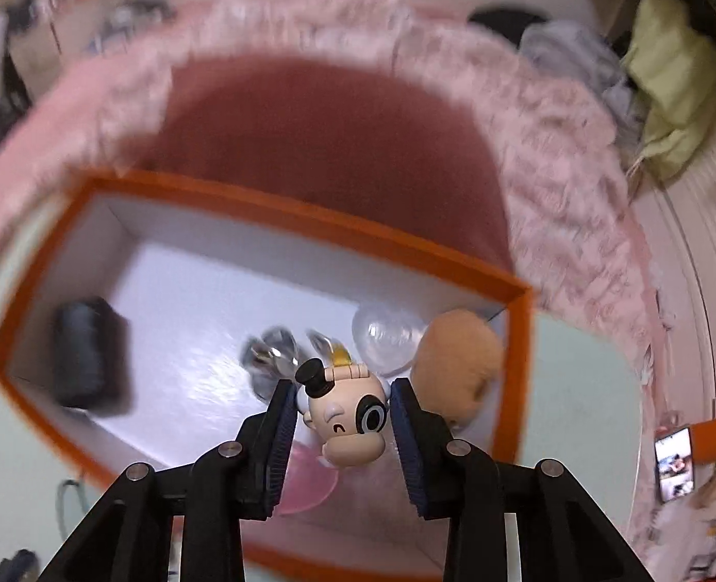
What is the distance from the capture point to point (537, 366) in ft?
0.59

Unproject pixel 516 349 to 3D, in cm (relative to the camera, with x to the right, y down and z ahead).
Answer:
(6.6, 2.4, 11.9)

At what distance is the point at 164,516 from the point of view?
1.96 inches

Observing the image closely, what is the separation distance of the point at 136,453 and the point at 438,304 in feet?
0.56

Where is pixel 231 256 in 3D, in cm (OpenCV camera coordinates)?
(-6.7, -1.8, 15.7)

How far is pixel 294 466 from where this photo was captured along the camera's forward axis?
0.12 m

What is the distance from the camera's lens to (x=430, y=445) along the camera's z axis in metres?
0.07

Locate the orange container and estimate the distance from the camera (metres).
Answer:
(260, 203), 0.123 metres

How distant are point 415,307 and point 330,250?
5.1 centimetres

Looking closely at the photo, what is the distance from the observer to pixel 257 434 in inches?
3.05

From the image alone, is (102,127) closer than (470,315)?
No

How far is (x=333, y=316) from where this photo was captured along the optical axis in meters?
0.16

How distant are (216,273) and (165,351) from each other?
0.05 m

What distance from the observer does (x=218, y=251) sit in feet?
0.51

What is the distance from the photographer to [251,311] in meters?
0.15

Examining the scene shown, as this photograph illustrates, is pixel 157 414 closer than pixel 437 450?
No

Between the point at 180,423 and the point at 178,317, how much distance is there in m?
0.06

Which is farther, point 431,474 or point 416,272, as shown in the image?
point 416,272
